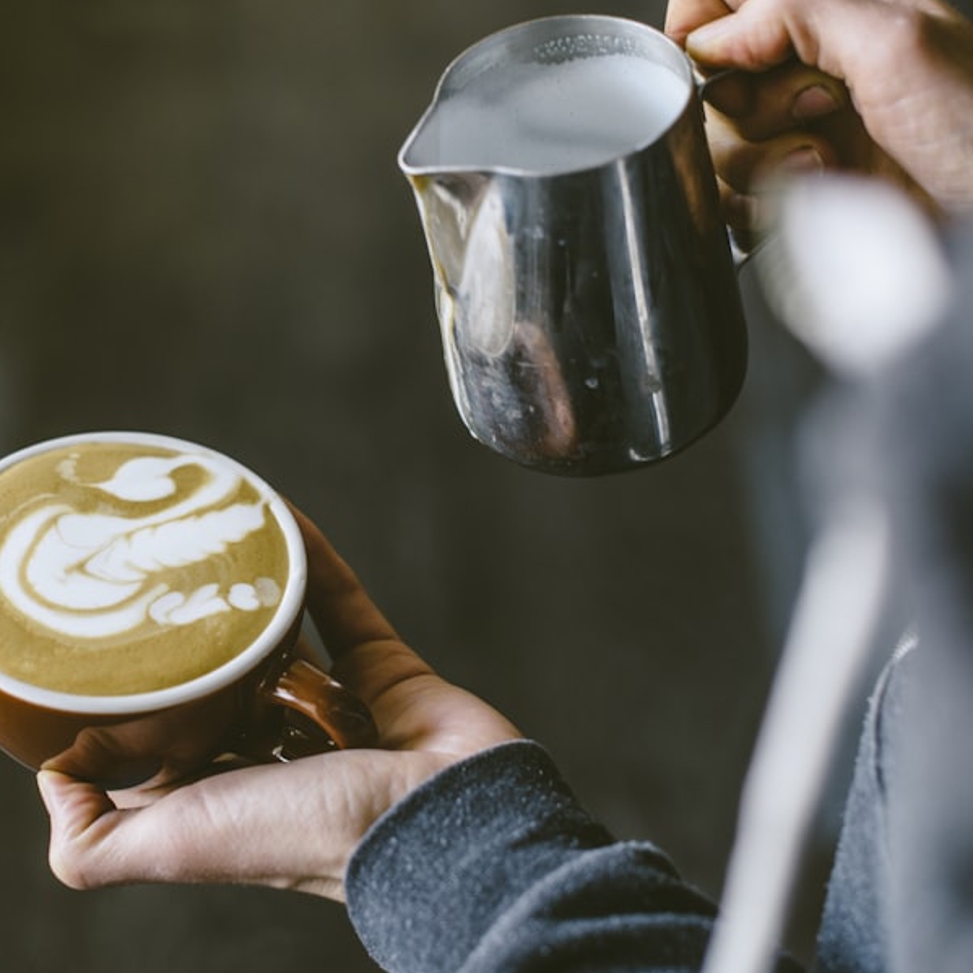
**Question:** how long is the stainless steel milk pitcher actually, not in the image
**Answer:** ~12 centimetres

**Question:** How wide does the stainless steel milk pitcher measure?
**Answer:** ~8 centimetres

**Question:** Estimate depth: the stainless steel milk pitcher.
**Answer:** ~54 centimetres

